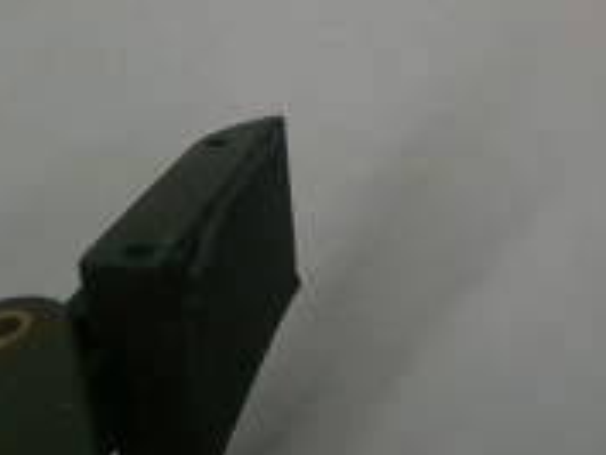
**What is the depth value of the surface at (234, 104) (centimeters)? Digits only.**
15.6

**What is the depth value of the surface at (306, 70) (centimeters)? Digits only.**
15.9

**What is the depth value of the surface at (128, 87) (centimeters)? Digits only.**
15.5

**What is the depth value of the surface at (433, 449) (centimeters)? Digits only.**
13.8

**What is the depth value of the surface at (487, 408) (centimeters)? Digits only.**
14.1

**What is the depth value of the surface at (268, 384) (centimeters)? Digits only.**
14.1

